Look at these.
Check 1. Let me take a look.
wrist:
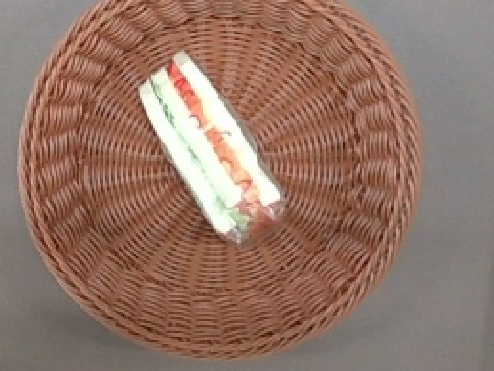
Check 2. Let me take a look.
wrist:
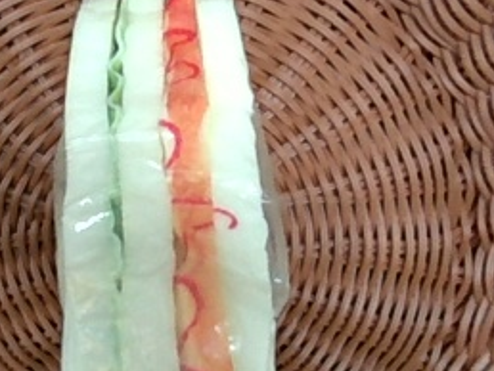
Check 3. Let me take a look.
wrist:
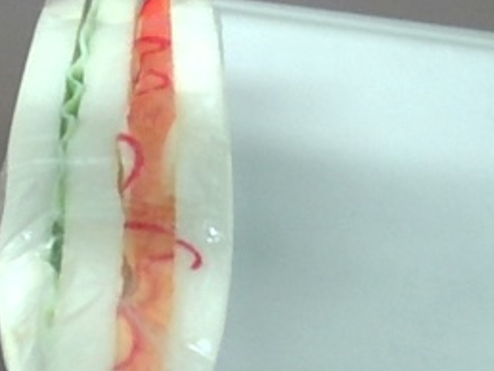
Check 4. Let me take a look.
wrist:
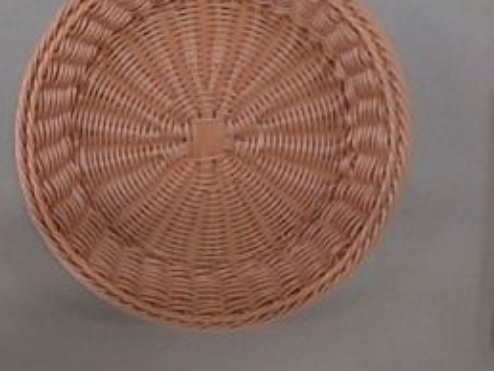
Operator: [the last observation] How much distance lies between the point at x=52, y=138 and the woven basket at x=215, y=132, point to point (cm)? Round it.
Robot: 13 cm
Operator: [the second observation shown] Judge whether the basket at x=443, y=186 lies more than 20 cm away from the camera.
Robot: yes
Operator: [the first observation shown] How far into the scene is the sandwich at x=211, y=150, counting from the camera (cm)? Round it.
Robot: 50 cm
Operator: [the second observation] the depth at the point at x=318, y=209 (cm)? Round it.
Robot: 26 cm
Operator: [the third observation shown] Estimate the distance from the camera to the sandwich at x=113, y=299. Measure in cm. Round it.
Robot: 14 cm
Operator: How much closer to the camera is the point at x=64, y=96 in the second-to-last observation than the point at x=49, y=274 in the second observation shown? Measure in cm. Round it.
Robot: 9 cm
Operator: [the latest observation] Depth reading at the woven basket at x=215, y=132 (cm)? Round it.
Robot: 60 cm
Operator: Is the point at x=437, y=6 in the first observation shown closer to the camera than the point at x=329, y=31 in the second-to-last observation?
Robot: no
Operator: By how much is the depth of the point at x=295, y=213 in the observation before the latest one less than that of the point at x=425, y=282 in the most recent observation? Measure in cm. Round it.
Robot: 24 cm
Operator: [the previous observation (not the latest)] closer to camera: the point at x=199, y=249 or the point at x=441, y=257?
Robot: the point at x=199, y=249
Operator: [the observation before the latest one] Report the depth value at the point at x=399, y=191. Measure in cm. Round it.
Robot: 41 cm
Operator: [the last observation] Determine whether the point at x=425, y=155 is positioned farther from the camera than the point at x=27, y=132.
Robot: yes
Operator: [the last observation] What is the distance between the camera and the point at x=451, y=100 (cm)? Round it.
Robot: 62 cm
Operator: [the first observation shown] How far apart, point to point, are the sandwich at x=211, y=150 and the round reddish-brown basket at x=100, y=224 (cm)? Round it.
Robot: 14 cm
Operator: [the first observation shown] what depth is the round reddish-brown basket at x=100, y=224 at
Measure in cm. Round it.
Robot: 59 cm
